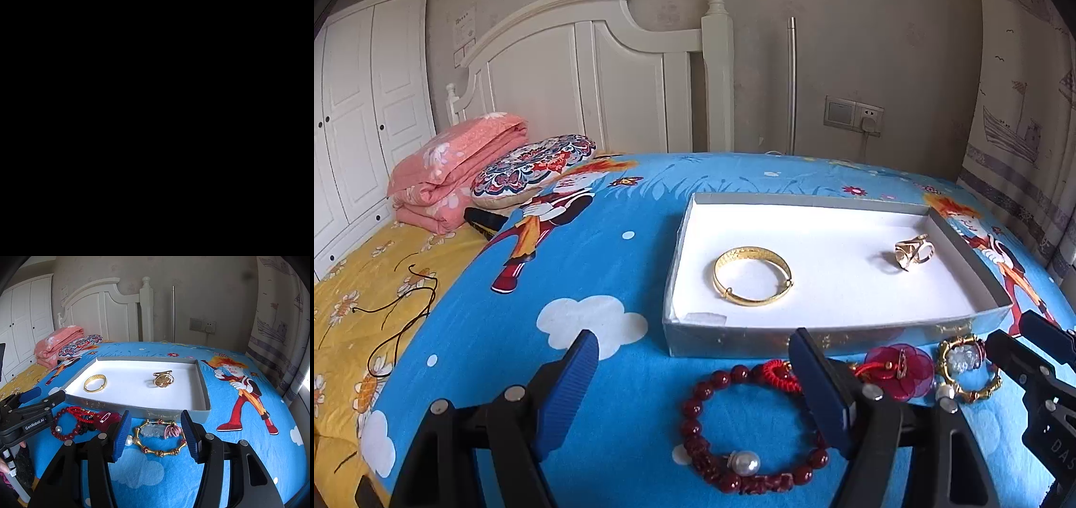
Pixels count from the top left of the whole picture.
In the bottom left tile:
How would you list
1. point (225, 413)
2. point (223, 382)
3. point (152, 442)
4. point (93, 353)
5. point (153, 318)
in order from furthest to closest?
1. point (153, 318)
2. point (93, 353)
3. point (223, 382)
4. point (225, 413)
5. point (152, 442)

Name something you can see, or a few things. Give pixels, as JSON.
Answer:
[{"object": "gold bamboo bangle", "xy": [161, 439]}]

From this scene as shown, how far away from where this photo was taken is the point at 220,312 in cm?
58.5

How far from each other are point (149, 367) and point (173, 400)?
0.13 m

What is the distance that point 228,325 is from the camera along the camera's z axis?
0.61 metres

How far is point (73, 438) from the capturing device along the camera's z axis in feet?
0.48

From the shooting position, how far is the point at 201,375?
0.23 metres

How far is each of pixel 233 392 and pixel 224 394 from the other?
0.097 feet

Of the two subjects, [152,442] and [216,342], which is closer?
[152,442]

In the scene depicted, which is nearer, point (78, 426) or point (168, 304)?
point (78, 426)

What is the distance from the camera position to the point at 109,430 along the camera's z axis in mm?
82

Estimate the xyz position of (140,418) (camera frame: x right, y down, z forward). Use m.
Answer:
(-0.026, 0.055, 0.187)

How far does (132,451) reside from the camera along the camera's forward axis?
14.2 cm

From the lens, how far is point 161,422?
171 mm

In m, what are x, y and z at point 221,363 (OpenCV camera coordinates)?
(0.215, -0.067, 0.345)

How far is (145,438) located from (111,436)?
0.09 metres

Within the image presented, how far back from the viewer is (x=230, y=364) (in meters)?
0.35

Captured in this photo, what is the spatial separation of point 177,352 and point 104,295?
0.91 metres
